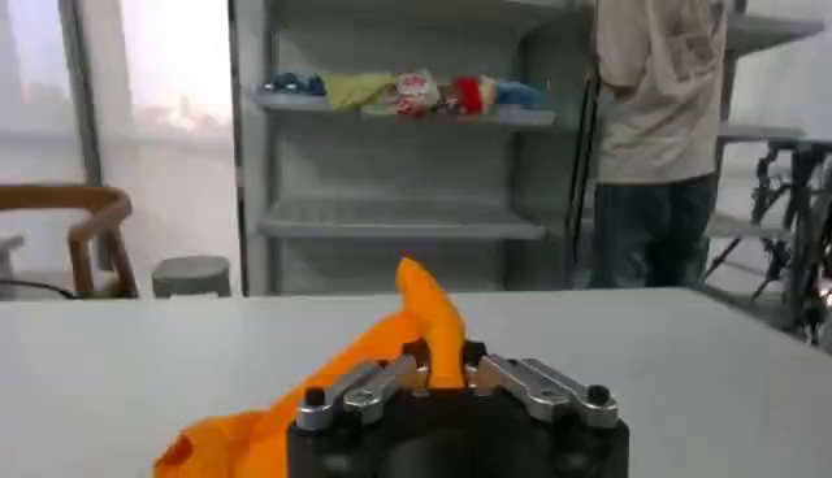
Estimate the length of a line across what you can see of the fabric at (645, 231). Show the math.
Physical size ≈ 30.7 cm
Edge pixels: (594, 231), (703, 231)
Apparent size = 703 − 594 = 109 px
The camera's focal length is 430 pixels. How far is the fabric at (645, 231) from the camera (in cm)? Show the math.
Depth = focal length × physical size / apparent size = 430 × 30.7 / 109 = 121.1 cm
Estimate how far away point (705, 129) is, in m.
1.195
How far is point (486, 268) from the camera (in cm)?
176.3
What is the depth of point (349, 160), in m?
1.594
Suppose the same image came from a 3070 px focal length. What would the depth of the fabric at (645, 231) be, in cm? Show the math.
Depth = focal length × physical size / apparent size = 3070 × 30.7 / 109 = 864.7 cm
